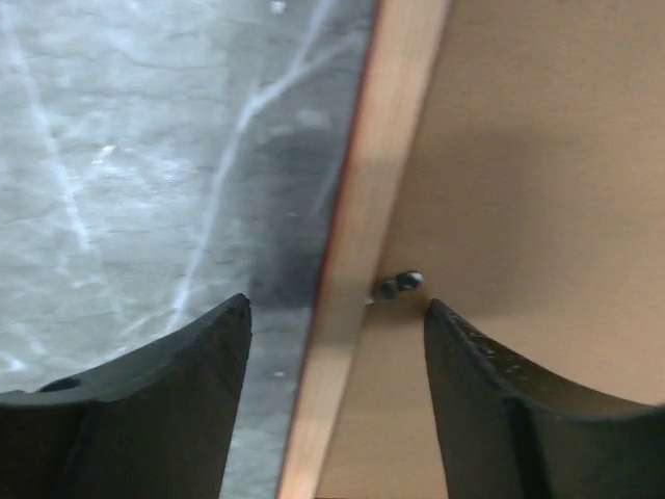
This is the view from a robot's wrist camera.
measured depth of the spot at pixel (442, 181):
5.4 in
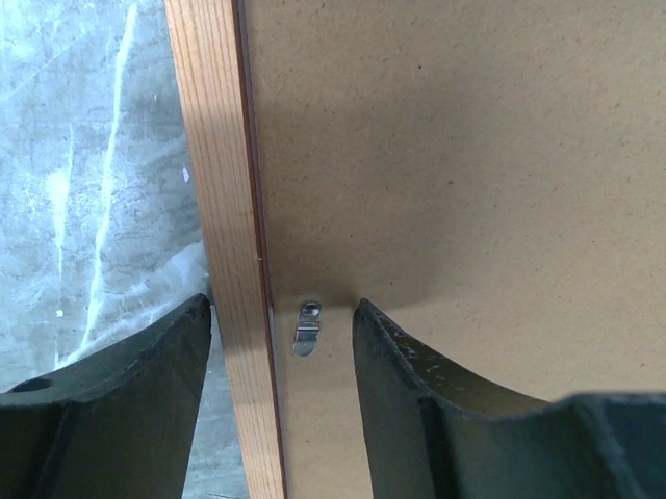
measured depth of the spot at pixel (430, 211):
5.5 in
